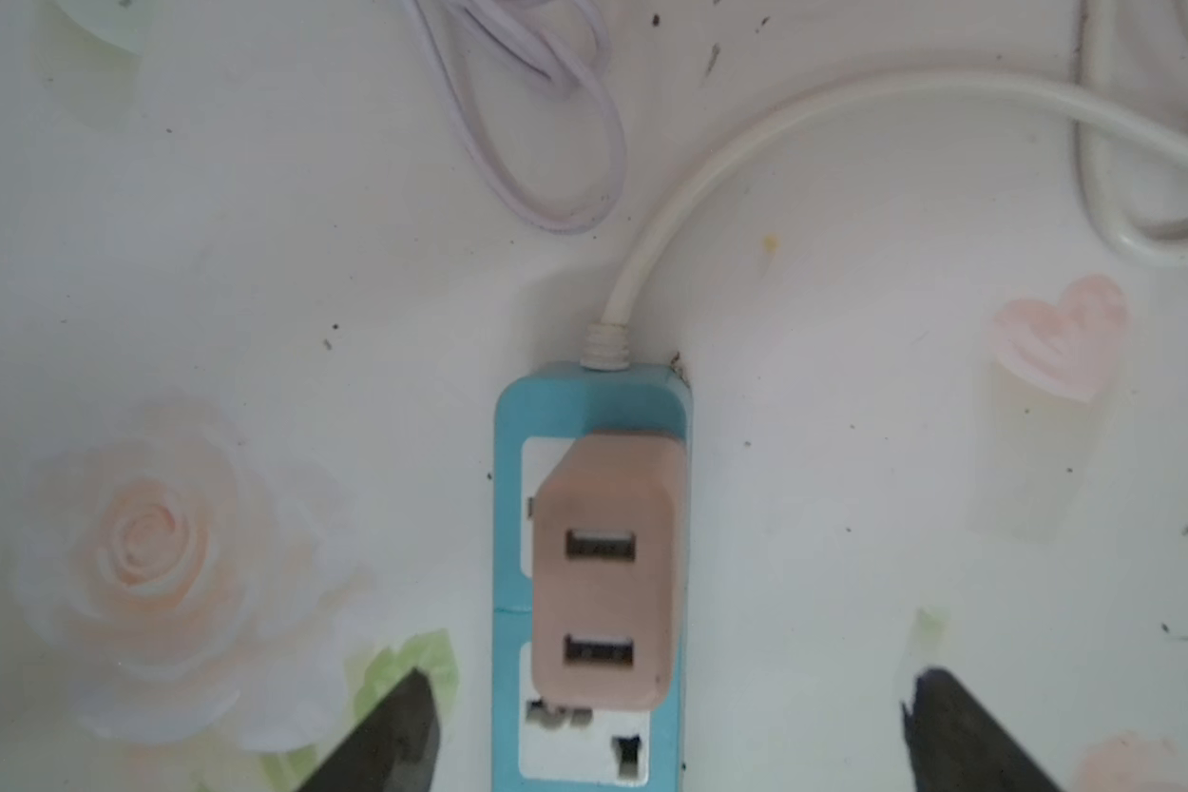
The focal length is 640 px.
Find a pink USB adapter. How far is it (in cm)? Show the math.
Location: (607, 575)
Opposite edges: (531, 567), (683, 571)
Apparent size = sqrt((683 - 531)**2 + (571 - 567)**2) = 152 px
True size ~ 2.8 cm
Distance from the camera = focal length * true size / apparent size = 640 * 2.8 / 152 = 11.8 cm
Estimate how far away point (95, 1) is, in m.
0.196
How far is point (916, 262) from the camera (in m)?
0.183
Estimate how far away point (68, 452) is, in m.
0.205
